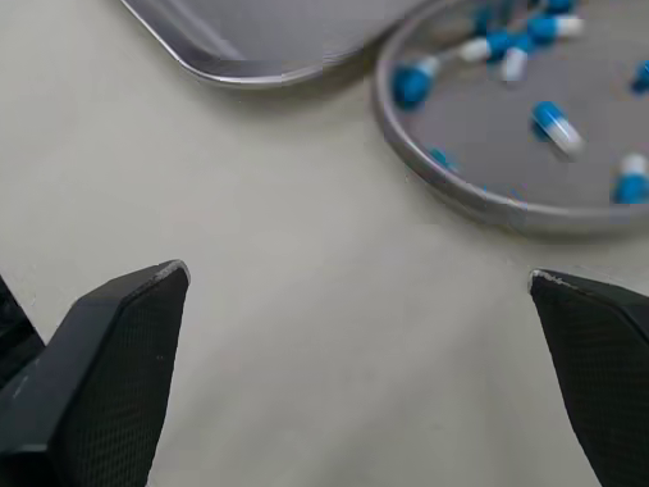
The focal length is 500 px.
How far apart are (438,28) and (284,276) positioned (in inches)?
4.28

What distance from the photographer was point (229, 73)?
182mm

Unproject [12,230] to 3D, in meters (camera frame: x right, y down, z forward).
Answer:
(-0.125, -0.005, 0.198)

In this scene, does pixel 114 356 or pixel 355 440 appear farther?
pixel 355 440

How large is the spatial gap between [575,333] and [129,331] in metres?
0.073

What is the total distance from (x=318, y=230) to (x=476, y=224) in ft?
0.173

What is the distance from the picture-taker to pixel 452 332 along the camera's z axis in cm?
14.7

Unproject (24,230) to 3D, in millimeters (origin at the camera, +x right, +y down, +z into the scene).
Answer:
(-119, -5, 197)

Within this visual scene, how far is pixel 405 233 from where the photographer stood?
166 mm

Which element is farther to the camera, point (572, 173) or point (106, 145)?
point (106, 145)

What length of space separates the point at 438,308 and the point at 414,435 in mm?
38

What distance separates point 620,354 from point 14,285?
0.197 metres

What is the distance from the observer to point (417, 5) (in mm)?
184

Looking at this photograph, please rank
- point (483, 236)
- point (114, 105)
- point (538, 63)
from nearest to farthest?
point (483, 236), point (538, 63), point (114, 105)

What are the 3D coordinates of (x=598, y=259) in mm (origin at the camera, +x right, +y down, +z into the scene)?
(83, 5, 149)

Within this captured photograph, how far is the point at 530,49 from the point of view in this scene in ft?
0.627

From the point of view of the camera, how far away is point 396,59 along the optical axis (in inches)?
6.98

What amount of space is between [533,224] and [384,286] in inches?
1.89

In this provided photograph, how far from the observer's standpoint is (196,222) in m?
0.183

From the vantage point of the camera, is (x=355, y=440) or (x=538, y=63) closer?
(x=355, y=440)

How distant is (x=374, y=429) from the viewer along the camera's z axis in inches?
5.48

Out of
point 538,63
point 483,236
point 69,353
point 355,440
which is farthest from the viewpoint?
point 538,63

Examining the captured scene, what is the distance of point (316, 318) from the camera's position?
15.9 cm
